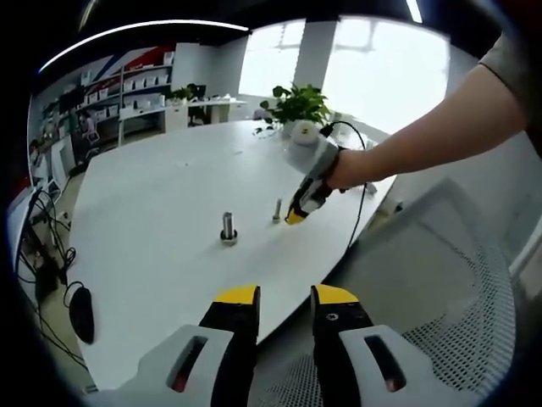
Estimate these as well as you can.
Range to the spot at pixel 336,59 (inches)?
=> Approximately 80.5 in.
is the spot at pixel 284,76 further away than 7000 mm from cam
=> No.
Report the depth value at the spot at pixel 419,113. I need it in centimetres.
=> The spot at pixel 419,113 sits about 166.7 cm away.
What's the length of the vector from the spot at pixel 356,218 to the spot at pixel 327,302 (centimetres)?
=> My estimate is 44.8 cm.
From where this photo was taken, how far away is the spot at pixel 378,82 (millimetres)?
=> The spot at pixel 378,82 sits about 1849 mm away.
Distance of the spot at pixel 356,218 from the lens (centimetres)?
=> Approximately 49.0 cm.
